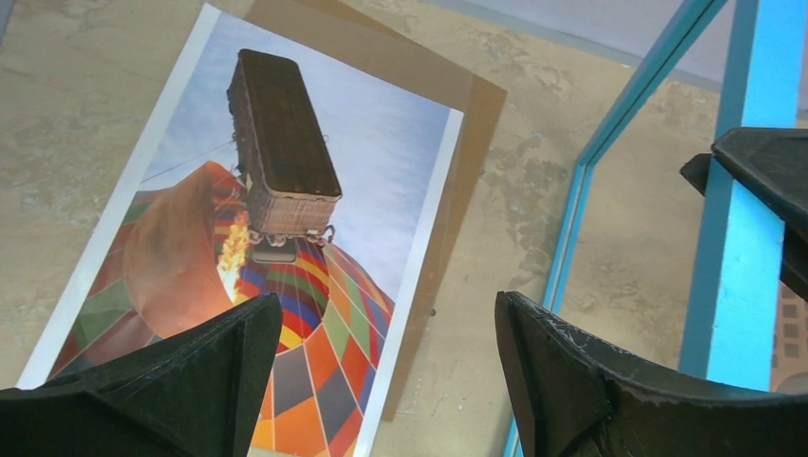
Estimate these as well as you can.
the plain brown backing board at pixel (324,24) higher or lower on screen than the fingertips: higher
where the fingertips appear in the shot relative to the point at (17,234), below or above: below
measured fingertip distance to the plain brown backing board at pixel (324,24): 41.2 centimetres
